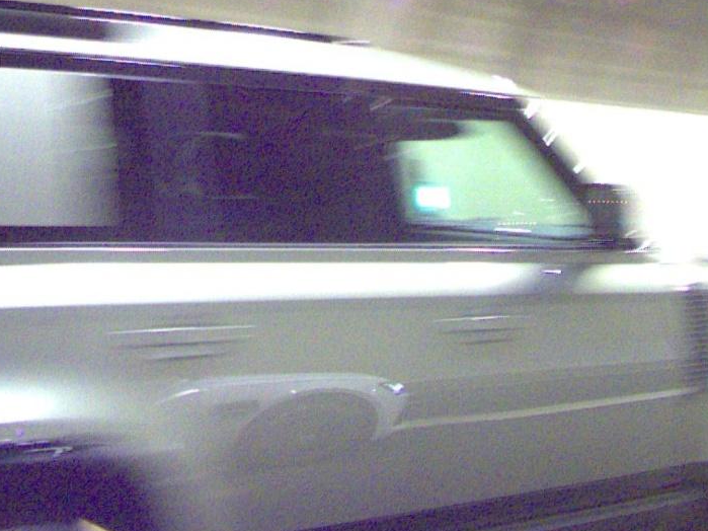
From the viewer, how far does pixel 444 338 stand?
9.29ft

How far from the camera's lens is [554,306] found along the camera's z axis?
3.21 m

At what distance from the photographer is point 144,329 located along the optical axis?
7.40 ft

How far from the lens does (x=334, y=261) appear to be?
274cm

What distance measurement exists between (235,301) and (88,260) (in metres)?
0.40

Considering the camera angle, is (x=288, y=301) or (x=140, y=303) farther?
(x=288, y=301)

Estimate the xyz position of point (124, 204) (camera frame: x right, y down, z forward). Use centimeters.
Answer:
(-62, -16, 261)

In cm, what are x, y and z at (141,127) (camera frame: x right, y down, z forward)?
(-54, -34, 248)

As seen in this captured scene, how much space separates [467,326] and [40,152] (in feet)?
5.88

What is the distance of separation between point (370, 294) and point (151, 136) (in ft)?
2.29

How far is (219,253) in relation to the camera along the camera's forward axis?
7.62 ft

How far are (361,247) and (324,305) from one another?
69 cm

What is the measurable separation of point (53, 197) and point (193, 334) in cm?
162

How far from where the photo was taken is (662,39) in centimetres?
1898

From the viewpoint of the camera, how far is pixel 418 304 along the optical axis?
278 centimetres

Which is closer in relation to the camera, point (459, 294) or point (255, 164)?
point (255, 164)

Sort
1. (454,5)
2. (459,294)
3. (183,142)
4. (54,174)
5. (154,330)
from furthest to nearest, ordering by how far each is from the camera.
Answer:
(454,5) → (54,174) → (459,294) → (183,142) → (154,330)

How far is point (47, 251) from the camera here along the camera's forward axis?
7.03ft

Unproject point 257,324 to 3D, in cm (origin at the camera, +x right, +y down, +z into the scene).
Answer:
(-24, 14, 244)

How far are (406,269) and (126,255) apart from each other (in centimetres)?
98

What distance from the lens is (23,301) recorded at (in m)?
2.10

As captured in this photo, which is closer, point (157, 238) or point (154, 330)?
point (154, 330)

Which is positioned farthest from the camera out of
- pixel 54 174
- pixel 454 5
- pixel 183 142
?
pixel 454 5
